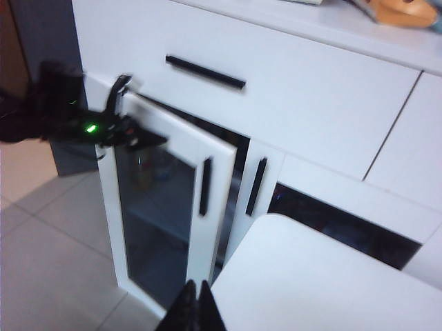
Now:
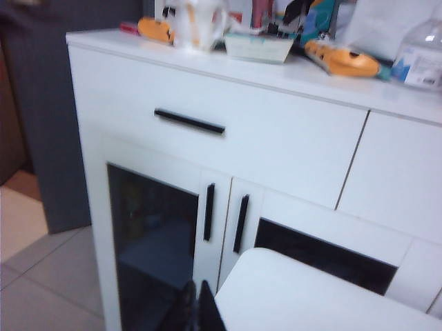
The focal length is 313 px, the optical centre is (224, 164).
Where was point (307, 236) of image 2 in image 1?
[327, 204]
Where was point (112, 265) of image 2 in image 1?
[120, 215]
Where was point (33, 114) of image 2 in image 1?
[36, 51]
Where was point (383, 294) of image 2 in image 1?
[401, 269]
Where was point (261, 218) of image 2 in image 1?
[278, 183]
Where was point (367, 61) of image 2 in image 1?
[423, 7]
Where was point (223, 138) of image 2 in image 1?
[242, 94]
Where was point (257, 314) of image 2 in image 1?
[270, 285]
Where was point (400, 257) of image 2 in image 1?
[428, 234]
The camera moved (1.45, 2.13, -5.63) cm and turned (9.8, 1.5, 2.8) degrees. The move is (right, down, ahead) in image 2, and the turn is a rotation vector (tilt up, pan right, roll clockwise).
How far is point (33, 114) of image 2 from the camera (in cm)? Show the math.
Match in image 1: (36, 51)
Lens distortion: small
With the camera's turn undone = (36, 51) rotated by (-9.8, -1.5, -2.8) degrees = (29, 116)
Shift in x = 29 - 33 = -4 px, too small to triangulate
Estimated depth ~ 131.5 cm
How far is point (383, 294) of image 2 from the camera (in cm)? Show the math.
Match in image 1: (401, 269)
Lens distortion: small
With the camera's turn undone = (401, 269) rotated by (-9.8, -1.5, -2.8) degrees = (409, 321)
Shift in y = 321 - 294 = 27 px
Pixels from centre = 321 - 164 = 157 px
Depth = (focal length * move down - pixels from centre * move ahead) / shift = (313 * 2.13 - 157 * (-5.63)) / 27 = (666.69 - (-883.91)) / 27 = 1550.6 / 27 = 57.4 cm
